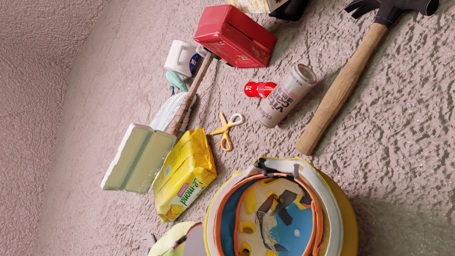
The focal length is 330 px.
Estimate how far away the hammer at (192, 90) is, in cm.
91.4
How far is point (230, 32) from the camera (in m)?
0.72
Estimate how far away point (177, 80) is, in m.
1.03
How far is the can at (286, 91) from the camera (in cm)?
63.4
